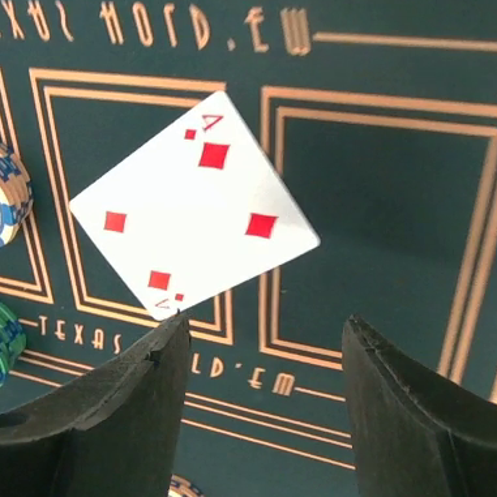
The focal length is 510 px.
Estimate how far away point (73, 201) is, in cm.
20.9
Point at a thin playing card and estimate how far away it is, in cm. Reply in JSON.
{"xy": [195, 215], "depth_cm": 19.4}
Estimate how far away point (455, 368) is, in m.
0.19
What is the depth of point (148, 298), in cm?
22.2
